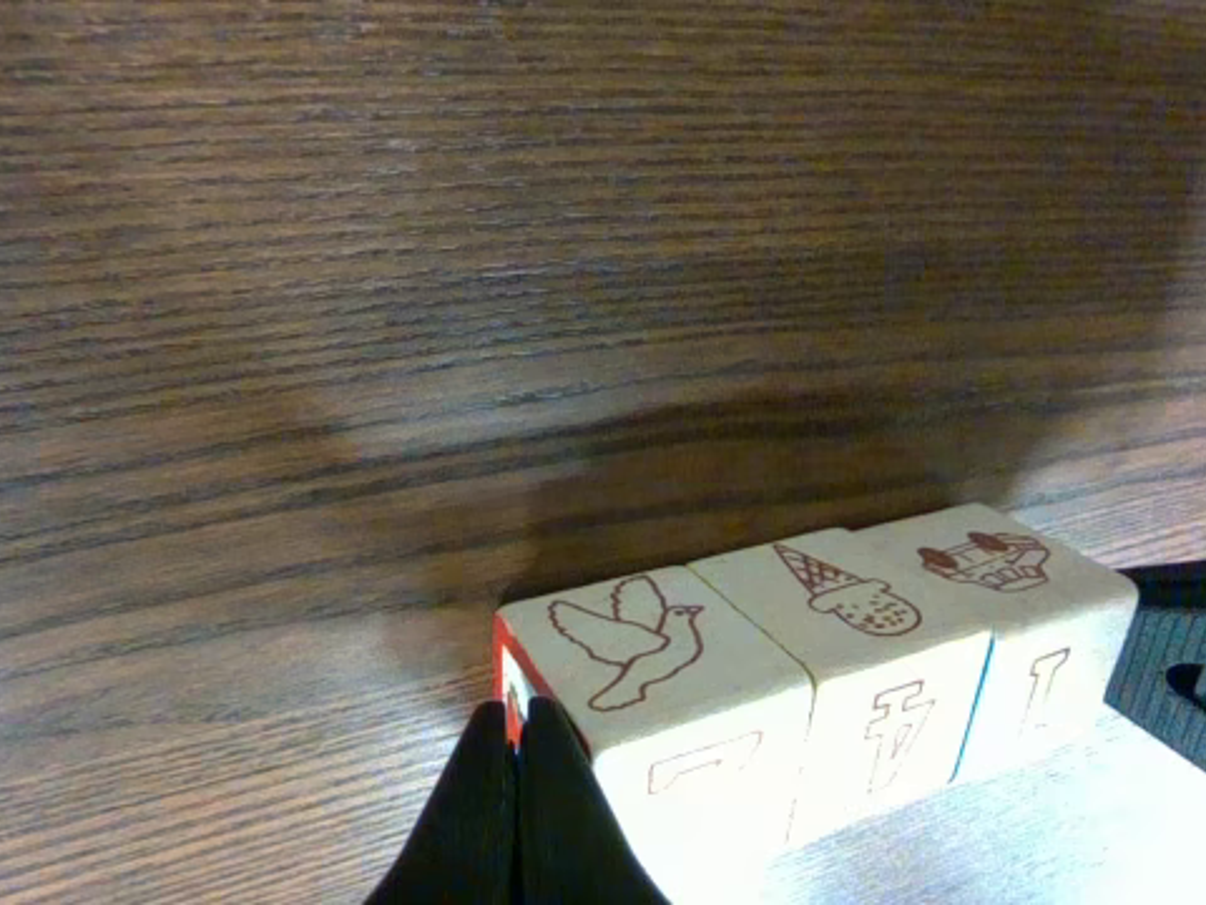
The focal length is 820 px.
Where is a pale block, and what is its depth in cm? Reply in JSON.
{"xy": [1056, 604], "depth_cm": 11.7}
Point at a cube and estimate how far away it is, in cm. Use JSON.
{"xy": [682, 692], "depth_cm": 9.6}
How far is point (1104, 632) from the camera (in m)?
0.12
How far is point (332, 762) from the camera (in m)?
0.11
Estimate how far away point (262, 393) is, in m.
0.09
